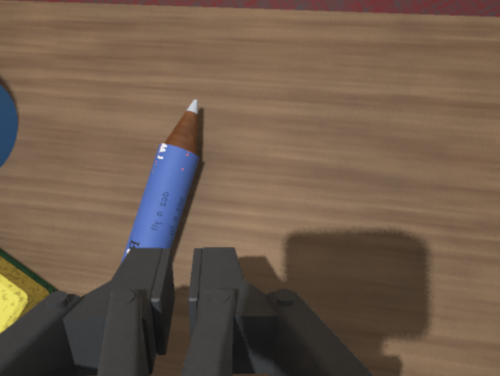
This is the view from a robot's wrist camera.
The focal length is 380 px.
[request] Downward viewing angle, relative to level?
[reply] About 78°
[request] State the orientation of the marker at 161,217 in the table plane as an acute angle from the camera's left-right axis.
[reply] About 73°
